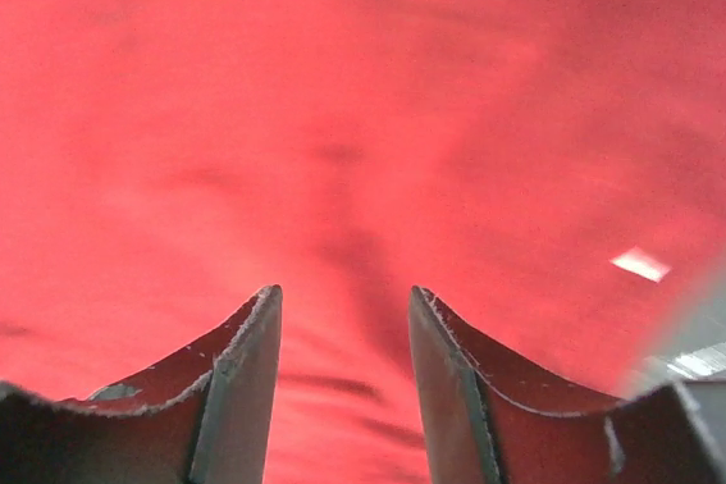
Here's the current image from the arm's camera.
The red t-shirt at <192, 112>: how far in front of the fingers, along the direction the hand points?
~7.9 cm

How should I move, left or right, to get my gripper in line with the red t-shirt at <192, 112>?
left

